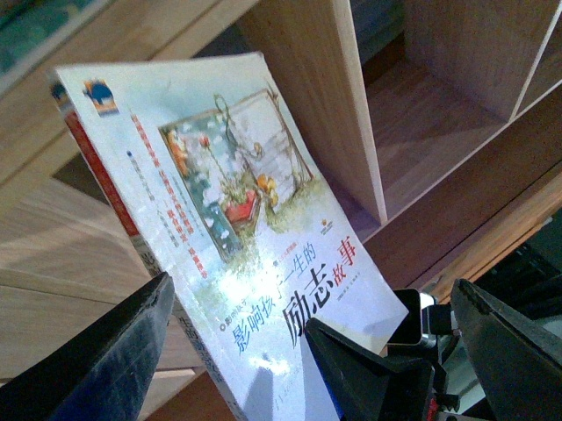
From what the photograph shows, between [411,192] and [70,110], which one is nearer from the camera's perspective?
[70,110]

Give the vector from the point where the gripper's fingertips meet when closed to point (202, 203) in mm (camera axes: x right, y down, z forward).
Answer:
(-46, -27, 63)

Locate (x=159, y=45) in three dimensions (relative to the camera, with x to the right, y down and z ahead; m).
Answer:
(-0.072, -0.101, 0.207)

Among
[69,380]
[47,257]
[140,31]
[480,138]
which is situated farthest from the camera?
[480,138]

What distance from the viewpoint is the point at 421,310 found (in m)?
0.26

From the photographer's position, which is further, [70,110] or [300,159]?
[300,159]

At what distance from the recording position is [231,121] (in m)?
0.19

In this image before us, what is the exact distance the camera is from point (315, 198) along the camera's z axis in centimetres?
23.4

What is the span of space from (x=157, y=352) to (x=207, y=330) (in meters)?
0.06

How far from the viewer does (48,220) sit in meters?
0.36

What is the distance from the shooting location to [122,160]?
0.14m

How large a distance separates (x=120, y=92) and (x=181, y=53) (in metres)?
0.09

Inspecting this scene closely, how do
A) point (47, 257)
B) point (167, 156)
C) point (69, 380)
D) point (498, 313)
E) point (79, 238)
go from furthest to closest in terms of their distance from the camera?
point (79, 238)
point (47, 257)
point (167, 156)
point (498, 313)
point (69, 380)

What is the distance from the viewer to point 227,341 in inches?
6.13

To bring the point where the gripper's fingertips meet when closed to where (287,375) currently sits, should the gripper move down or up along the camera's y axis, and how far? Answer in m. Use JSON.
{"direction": "down", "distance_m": 0.059}

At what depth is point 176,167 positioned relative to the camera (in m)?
0.16

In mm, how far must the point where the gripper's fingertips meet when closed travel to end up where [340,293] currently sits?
128

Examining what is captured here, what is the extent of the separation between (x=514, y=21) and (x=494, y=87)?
0.15 m

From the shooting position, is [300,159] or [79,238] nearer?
[300,159]

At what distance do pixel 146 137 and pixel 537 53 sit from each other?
63.4 cm

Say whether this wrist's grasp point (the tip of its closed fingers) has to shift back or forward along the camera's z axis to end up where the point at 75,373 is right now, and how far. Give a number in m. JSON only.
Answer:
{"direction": "back", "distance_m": 0.038}

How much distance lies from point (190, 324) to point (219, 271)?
0.091ft

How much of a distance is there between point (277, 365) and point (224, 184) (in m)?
0.09

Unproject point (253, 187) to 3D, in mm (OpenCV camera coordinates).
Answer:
(-15, -16, 196)

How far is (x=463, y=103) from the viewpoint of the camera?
2.459 ft

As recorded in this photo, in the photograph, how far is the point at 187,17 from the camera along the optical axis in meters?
0.21

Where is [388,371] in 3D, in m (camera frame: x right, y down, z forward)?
(0.054, 0.078, 0.173)
